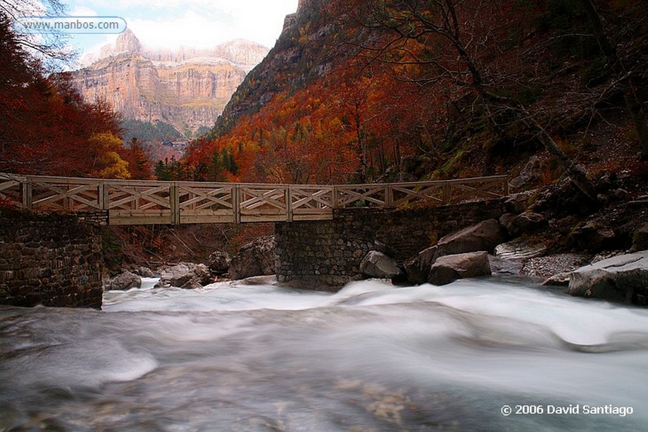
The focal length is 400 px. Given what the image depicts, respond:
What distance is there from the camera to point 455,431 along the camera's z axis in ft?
8.30

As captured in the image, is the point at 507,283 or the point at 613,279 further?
the point at 507,283

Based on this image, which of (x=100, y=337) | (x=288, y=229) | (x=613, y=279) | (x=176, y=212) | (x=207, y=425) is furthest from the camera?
(x=288, y=229)

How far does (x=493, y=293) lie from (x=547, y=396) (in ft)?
14.3

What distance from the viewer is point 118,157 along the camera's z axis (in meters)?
21.7

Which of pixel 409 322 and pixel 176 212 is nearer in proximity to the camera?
pixel 409 322

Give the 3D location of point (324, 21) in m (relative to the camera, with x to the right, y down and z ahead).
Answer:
(0.02, -4.39, 9.09)

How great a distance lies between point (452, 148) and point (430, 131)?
217cm

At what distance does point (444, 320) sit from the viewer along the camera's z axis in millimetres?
5688

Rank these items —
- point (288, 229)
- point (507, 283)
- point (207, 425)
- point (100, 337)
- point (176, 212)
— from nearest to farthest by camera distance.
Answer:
point (207, 425) < point (100, 337) < point (507, 283) < point (176, 212) < point (288, 229)

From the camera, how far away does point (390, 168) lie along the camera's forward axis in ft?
71.6

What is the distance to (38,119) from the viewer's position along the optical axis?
14086mm

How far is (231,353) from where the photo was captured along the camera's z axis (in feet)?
14.8

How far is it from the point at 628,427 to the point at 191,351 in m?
4.00

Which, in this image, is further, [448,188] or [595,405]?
[448,188]

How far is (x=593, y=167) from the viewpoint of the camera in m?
10.4

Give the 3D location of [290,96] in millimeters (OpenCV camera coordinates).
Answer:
(-6447, -22776, 76938)

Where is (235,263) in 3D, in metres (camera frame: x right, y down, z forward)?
(-4.18, 2.25, 19.14)

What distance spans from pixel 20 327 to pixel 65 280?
13.2 feet

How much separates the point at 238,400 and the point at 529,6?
1733 cm

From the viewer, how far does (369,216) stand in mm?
13281

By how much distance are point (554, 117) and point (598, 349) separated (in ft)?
28.3

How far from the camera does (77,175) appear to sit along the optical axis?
19109 mm
